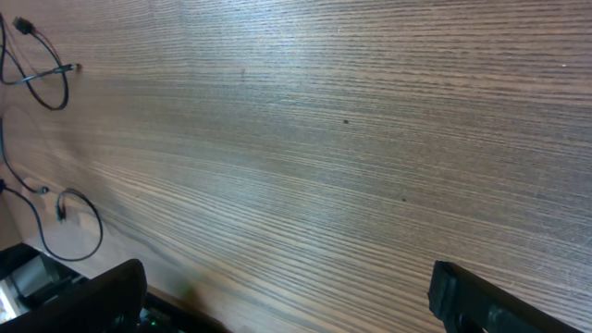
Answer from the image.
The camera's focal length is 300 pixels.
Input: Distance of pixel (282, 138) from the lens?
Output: about 26.2 cm
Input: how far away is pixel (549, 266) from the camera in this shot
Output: about 19.8 cm
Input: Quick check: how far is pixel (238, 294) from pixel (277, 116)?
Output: about 24.5 cm
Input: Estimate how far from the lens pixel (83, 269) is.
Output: about 61.1 cm
